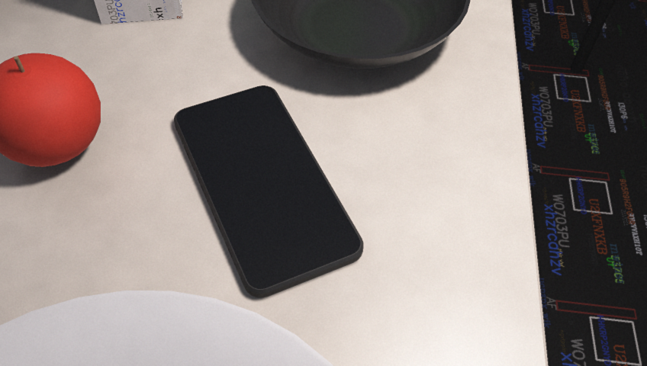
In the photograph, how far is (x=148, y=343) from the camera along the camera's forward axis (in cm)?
31.9

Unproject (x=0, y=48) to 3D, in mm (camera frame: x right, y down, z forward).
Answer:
(-238, -99, 470)

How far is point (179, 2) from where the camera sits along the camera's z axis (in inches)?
19.00

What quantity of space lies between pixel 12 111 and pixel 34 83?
20mm

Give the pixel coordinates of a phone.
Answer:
[266, 191]

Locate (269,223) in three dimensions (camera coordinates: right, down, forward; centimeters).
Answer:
(-3.1, 2.4, 37.3)

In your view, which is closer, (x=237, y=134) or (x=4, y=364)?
(x=4, y=364)

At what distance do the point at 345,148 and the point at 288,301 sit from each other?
11.6 cm

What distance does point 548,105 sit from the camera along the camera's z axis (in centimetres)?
143.3

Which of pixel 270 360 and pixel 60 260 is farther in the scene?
pixel 60 260

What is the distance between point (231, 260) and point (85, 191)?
106 millimetres

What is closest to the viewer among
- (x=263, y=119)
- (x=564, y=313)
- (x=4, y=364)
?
(x=4, y=364)

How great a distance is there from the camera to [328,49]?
0.471 meters

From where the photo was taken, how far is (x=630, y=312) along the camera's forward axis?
44.49 inches

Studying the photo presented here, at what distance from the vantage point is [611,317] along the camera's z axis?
3.684 ft

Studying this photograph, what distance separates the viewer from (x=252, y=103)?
1.413ft

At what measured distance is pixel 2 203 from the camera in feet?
1.269

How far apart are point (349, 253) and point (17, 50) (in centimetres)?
29.6
